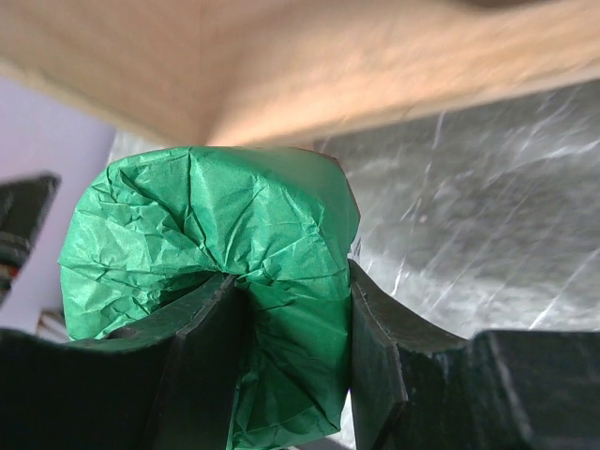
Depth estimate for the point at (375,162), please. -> 42.3 centimeters
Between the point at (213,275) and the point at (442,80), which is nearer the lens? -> the point at (213,275)
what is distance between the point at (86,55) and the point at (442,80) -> 17.6 centimeters
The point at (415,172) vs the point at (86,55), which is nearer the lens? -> the point at (86,55)
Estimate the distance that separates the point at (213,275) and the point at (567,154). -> 36.9 centimeters
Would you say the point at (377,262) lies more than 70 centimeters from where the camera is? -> no
